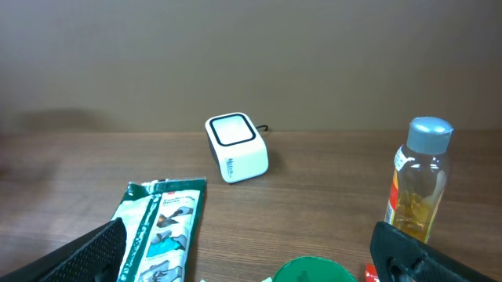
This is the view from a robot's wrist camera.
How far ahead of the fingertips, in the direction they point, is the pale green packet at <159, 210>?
around 22.8 centimetres
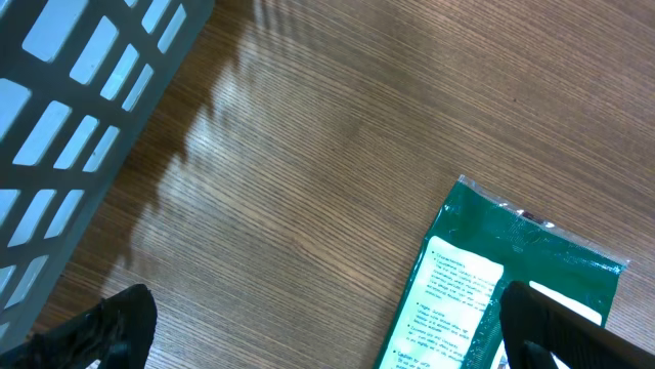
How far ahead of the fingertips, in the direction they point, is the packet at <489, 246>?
around 11.6 centimetres
